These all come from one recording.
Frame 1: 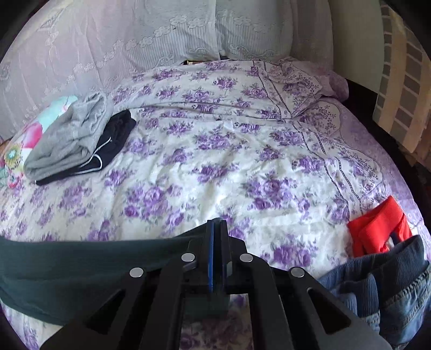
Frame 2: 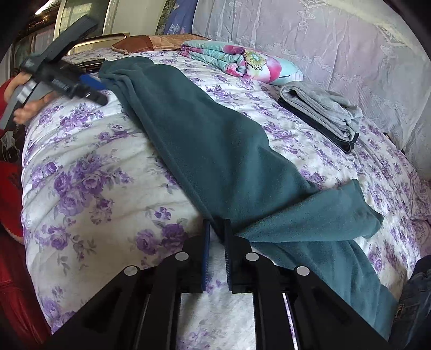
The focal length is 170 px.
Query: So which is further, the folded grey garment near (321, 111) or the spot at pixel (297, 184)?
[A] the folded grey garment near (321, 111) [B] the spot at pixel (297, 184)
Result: [A] the folded grey garment near (321, 111)
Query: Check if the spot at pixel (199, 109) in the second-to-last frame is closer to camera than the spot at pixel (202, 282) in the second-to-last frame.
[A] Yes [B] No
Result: [B] No
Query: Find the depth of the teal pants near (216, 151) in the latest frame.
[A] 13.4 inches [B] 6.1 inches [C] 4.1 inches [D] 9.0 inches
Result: [B] 6.1 inches
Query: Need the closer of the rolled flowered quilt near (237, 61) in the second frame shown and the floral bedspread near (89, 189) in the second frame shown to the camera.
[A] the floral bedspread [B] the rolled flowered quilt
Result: [A] the floral bedspread
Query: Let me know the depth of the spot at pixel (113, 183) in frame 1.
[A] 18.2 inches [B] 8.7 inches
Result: [B] 8.7 inches
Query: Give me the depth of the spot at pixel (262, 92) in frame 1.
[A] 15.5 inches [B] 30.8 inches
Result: [A] 15.5 inches
